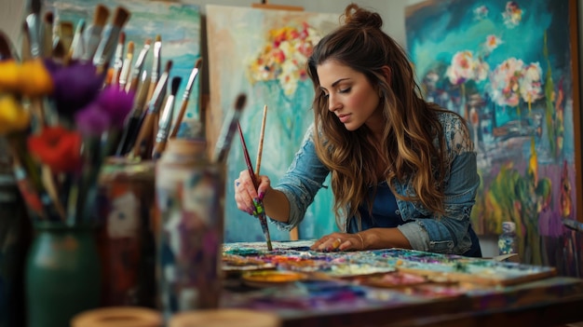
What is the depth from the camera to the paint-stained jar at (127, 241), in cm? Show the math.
Edge pixels: (127, 158), (126, 305)
Actual size across the line of sight ~ 20.4 cm
Size in the image = sqrt((127 - 126)**2 + (305 - 158)**2) = 147 px
Focal length ~ 610 px
Distance from the camera = focal length * actual size / size in the image = 610 * 20.4 / 147 = 84.7 cm
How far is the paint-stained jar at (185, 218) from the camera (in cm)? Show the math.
Edge pixels: (188, 139), (188, 310)
Actual size across the line of sight ~ 21.2 cm
Size in the image = 310 - 139 = 171 px
Distance from the camera = focal length * actual size / size in the image = 610 * 21.2 / 171 = 75.6 cm
